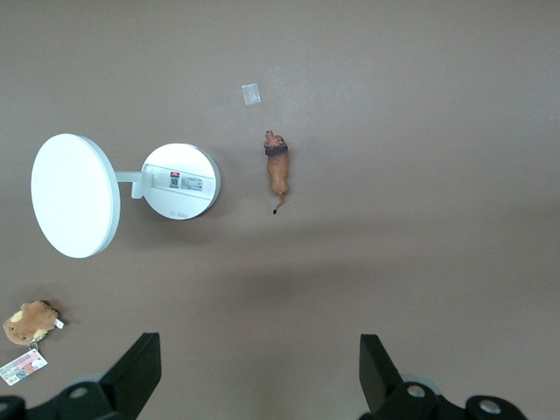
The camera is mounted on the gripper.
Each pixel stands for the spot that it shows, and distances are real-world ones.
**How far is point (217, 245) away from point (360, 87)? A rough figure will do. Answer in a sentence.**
In the real scene, point (217, 245) and point (360, 87) are separated by 0.34m, point to point.

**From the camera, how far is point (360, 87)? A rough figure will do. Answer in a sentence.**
The camera's distance to point (360, 87) comes out to 0.52m.

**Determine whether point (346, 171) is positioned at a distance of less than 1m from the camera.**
yes

